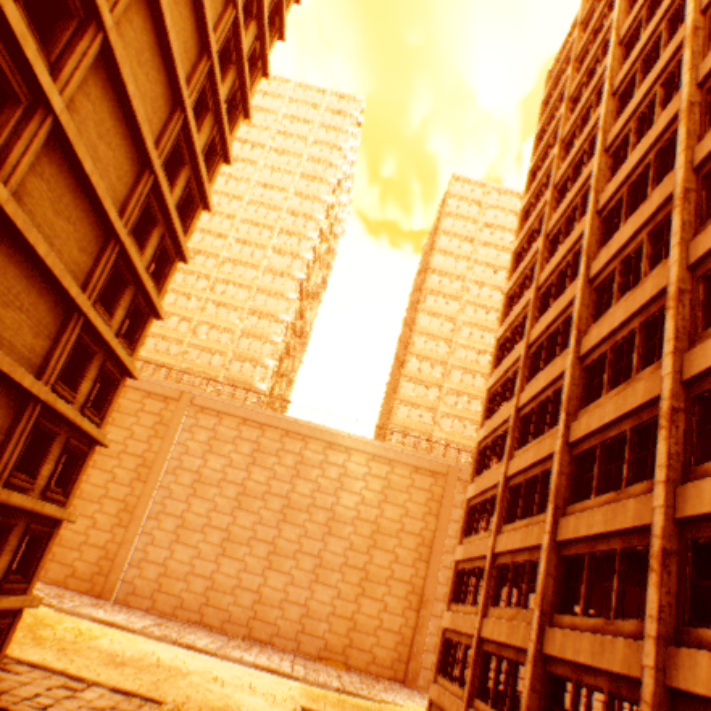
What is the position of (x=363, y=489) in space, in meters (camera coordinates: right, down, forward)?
(0.64, 11.95, 44.26)

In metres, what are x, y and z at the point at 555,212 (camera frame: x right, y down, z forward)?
(9.45, -6.62, 25.93)

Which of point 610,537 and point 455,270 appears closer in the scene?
point 610,537

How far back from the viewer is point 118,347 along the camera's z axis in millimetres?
19029

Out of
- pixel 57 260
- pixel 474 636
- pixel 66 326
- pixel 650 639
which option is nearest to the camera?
pixel 650 639

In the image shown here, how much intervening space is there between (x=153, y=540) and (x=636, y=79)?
42.1 meters

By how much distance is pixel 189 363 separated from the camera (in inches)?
2263

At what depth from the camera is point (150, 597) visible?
38767 mm

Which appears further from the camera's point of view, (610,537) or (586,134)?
(586,134)

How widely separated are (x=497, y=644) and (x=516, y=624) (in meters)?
1.82

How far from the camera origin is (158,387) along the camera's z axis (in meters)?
46.2

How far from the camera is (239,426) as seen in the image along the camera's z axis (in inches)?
1794

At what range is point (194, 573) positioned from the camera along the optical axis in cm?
3986

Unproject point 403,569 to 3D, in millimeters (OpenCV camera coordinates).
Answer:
(4012, 18177, 41661)

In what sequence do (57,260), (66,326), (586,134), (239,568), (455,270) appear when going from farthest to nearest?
(455,270)
(239,568)
(586,134)
(66,326)
(57,260)

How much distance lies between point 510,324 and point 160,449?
1238 inches

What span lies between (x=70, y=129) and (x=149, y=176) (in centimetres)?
513

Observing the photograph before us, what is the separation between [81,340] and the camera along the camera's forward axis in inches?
670

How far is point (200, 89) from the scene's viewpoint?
21.9 m

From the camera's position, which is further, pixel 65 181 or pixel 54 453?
pixel 54 453

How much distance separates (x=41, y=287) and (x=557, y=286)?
1888 centimetres

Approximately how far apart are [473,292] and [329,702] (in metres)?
49.6

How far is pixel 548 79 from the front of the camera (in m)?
37.4
